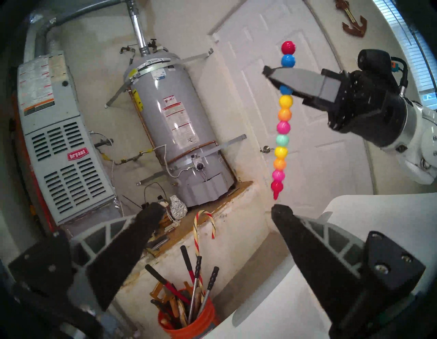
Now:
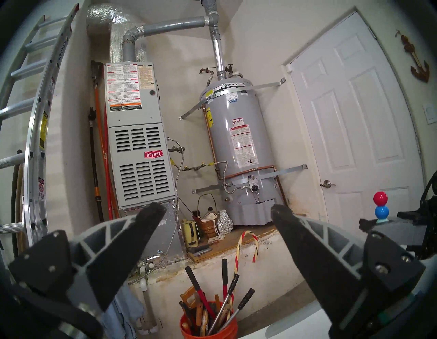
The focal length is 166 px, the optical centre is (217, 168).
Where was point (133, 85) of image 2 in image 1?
[44, 80]
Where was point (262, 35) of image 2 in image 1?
[184, 6]
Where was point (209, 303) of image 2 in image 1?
[181, 291]
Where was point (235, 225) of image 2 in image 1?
[189, 207]
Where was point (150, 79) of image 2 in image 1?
[61, 69]
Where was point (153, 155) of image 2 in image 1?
[77, 155]
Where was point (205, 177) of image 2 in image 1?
[147, 165]
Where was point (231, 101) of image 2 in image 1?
[158, 79]
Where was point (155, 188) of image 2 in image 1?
[89, 192]
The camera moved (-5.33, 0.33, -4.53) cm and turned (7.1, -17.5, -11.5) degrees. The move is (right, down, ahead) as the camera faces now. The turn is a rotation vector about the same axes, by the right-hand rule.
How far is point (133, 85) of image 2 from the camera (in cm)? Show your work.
Match in image 1: (44, 80)
Lens distortion: too large to triangulate
Estimated depth ≈ 106.6 cm
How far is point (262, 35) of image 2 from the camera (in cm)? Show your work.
Match in image 1: (184, 6)
Lens distortion: too large to triangulate
Estimated depth ≈ 163.5 cm
